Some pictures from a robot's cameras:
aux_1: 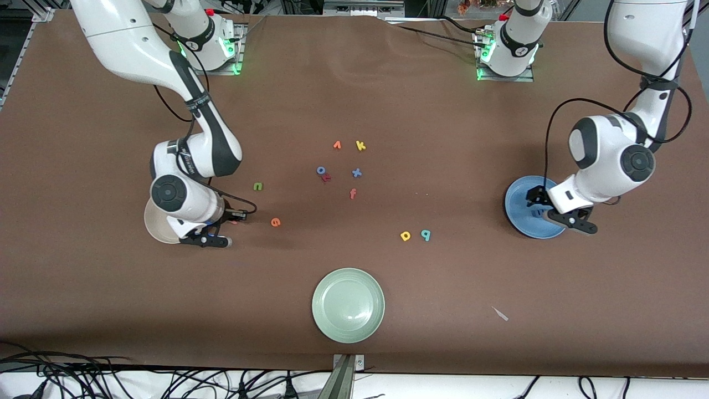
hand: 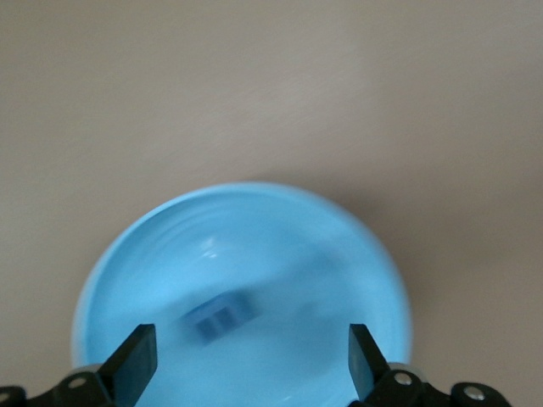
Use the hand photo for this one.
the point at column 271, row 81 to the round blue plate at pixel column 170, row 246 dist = 12.0cm
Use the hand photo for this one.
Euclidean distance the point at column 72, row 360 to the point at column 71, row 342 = 1.2cm
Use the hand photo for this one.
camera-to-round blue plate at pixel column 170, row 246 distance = 20.4cm
